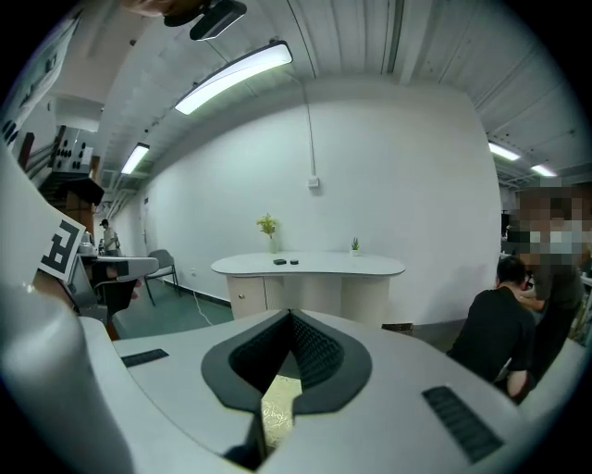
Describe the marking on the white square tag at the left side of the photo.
black, blocky fiducial-style pattern

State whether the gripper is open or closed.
The gripper's jaws look closed, with their tips together.

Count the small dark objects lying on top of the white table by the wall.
There are two small dark objects on the table.

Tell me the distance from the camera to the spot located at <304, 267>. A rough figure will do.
75 cm

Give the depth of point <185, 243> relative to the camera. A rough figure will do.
176 cm

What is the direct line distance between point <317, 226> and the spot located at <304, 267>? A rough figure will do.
49 cm

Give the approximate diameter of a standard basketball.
about 24 centimetres

